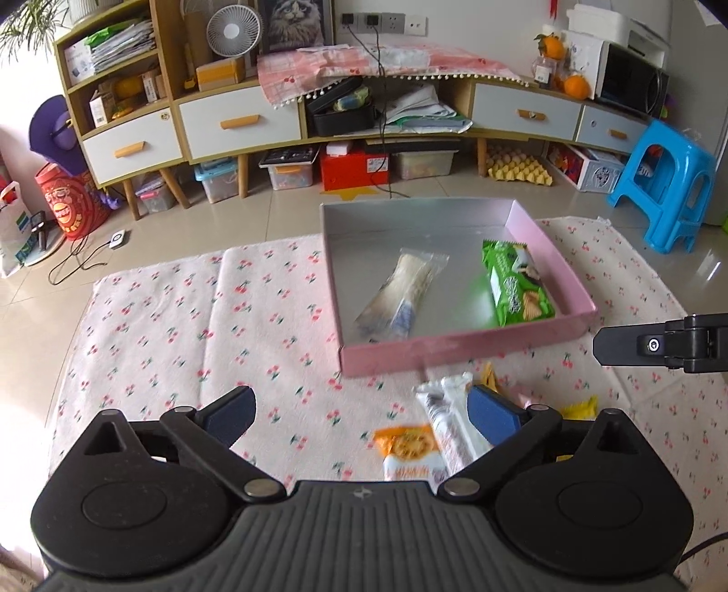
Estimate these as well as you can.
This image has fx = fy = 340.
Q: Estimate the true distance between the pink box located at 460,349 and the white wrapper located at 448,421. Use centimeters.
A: ~6.8 centimetres
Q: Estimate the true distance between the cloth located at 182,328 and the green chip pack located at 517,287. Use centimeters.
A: ~33.0 centimetres
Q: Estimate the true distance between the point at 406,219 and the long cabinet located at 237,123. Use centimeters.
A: ~77.1 centimetres
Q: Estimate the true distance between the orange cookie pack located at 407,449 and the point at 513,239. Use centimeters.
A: ~30.9 centimetres
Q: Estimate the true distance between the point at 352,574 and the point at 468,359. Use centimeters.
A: ~26.5 centimetres
